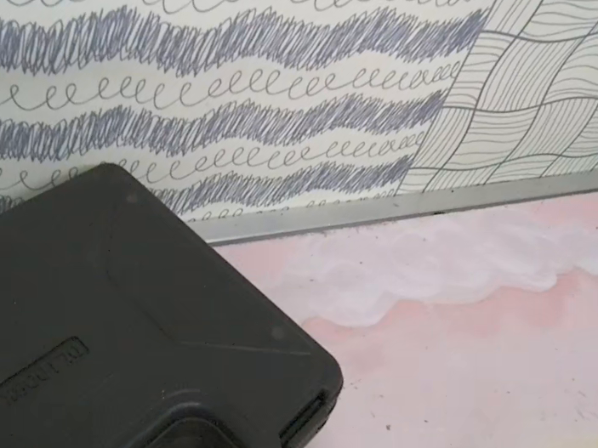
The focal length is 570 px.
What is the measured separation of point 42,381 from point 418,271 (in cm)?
28.8

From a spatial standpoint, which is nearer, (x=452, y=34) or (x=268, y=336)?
(x=268, y=336)

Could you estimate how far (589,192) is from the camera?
0.570 m

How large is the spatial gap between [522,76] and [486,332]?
0.190 metres

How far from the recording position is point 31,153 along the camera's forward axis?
33.2 centimetres

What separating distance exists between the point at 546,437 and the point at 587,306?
13.0 cm

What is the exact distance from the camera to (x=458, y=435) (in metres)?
0.349

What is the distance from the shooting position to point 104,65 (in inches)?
12.50

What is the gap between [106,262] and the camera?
281 millimetres

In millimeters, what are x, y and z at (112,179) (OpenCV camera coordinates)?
(-108, -23, 323)

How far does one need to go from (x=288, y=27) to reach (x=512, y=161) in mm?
287

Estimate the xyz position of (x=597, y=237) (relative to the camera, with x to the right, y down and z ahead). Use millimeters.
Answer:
(245, 15, 525)

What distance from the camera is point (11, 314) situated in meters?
0.244

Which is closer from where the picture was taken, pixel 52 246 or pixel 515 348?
pixel 52 246

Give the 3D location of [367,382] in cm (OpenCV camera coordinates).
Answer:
(4.1, 9.3, 35.7)

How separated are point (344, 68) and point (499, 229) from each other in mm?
194

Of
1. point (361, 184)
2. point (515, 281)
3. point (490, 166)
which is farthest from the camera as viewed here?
point (490, 166)

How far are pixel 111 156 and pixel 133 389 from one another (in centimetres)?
16.9

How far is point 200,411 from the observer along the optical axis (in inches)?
9.55

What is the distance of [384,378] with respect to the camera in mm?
362

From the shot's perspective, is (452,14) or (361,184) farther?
(361,184)

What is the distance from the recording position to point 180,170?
0.391 meters

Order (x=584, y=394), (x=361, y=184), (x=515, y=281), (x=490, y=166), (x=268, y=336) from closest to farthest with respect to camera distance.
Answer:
(x=268, y=336), (x=584, y=394), (x=515, y=281), (x=361, y=184), (x=490, y=166)
